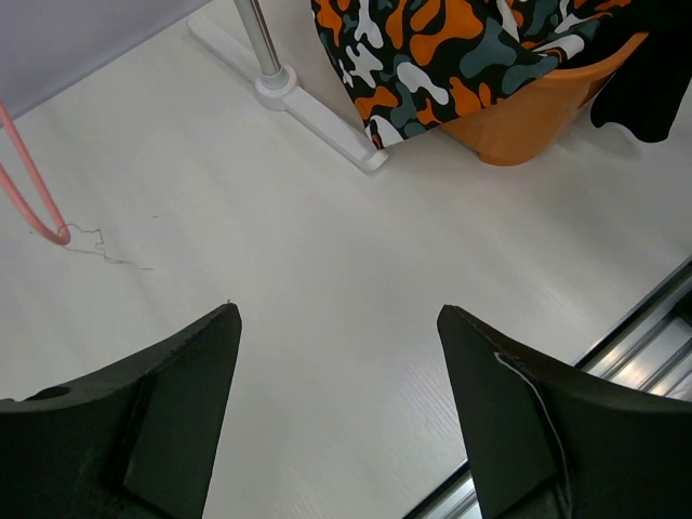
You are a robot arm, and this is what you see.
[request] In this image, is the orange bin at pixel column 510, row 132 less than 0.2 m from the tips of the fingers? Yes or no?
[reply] no
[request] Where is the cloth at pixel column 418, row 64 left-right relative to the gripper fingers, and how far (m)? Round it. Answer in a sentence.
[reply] The arm's lateral step to align the jaws with the cloth at pixel column 418, row 64 is 0.06 m right.
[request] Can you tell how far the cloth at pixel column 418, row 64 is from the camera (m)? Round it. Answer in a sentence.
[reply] In camera coordinates, the cloth at pixel column 418, row 64 has a depth of 0.37 m.
